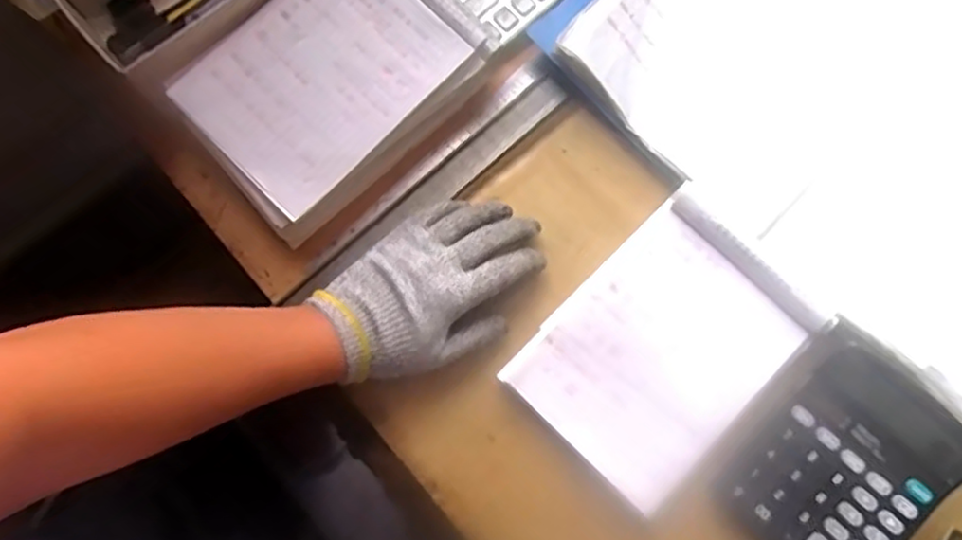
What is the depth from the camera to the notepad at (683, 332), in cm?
49.4
